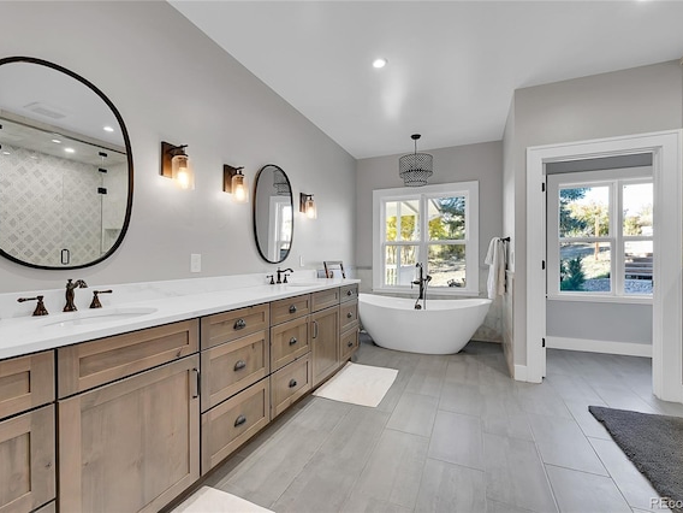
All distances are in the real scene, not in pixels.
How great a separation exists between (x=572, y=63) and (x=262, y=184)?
2805mm

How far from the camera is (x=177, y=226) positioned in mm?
2073

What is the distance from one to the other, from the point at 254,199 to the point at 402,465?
224 centimetres

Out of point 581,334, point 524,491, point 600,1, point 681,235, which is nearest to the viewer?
point 524,491

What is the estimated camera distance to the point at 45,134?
4.79 feet

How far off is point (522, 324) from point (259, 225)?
8.63 feet

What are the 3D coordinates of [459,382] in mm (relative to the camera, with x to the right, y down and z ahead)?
(1108, 1173, 2954)

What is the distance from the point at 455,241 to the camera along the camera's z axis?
15.4 feet

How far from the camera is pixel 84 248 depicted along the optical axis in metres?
1.57

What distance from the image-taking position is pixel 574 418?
2.30 meters

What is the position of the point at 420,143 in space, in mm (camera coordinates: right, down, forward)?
(1133, -1612, 4538)

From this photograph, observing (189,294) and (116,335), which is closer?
(116,335)

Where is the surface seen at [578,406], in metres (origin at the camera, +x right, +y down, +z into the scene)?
(1.87, 1.18, 2.49)

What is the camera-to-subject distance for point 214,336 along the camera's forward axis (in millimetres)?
1613

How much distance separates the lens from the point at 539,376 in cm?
295

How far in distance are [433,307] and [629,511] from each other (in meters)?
3.05

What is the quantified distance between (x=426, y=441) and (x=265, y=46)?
9.85 feet

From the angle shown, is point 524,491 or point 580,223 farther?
point 580,223

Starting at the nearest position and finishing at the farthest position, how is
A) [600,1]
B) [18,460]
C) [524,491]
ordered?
1. [18,460]
2. [524,491]
3. [600,1]

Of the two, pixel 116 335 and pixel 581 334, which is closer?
pixel 116 335

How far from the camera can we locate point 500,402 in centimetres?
255

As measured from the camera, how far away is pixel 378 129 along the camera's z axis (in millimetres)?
3978

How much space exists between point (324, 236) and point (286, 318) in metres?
1.99
